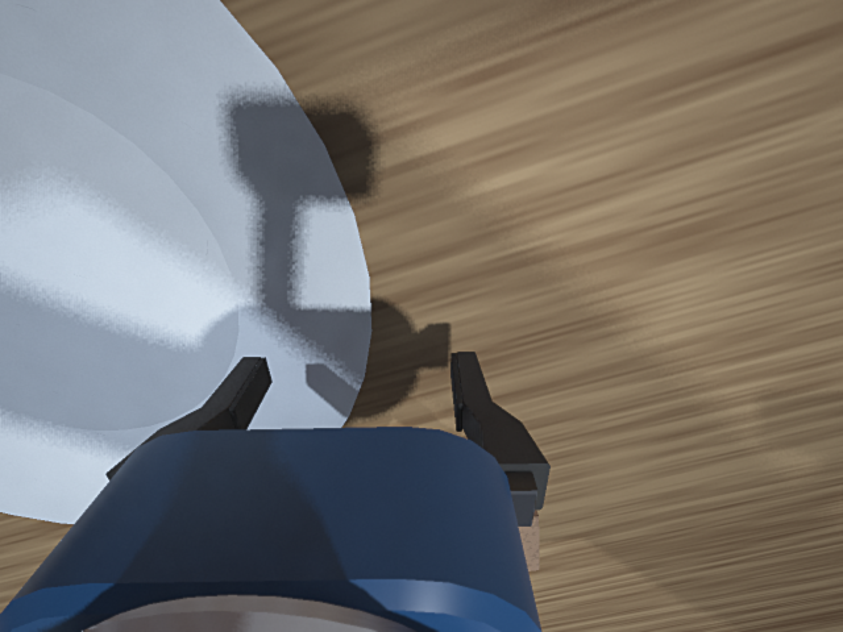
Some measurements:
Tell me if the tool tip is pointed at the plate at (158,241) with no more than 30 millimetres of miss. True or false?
False.
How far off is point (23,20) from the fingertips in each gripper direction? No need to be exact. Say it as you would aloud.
Eighty-six millimetres left / one hundred three millimetres up / seventeen millimetres forward.
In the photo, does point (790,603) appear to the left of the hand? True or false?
False.
